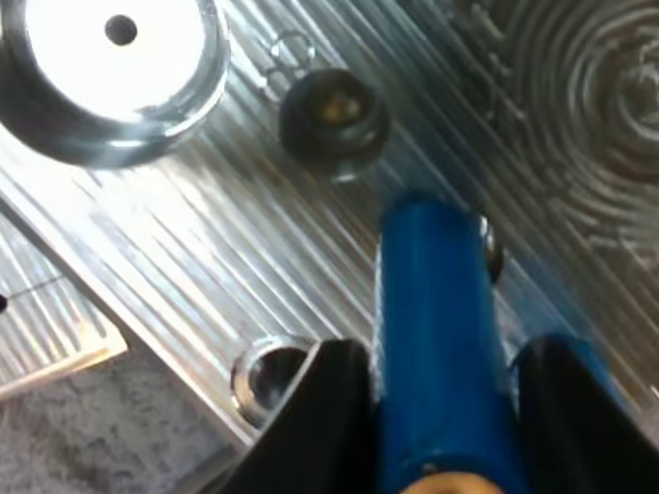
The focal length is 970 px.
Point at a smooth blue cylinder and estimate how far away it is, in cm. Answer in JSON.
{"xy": [448, 418], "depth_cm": 9.9}
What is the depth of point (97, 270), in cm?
16.4
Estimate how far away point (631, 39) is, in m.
0.158
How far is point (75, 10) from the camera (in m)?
0.155
